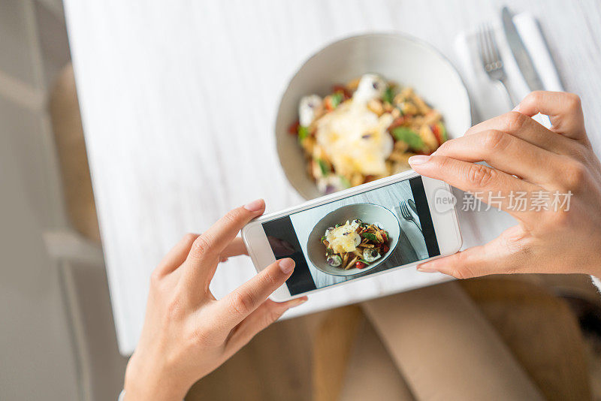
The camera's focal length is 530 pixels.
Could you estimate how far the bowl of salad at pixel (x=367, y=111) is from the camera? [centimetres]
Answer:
Estimated at 59.1 centimetres.
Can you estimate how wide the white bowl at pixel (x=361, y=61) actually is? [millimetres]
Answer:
I'd put it at 205 millimetres.
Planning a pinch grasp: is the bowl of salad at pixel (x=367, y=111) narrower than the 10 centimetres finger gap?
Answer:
no
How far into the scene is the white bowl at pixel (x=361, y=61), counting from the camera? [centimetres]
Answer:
About 60.6 centimetres from the camera.
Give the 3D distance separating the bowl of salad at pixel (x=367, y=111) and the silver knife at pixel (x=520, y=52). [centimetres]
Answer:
Around 19.4 centimetres.
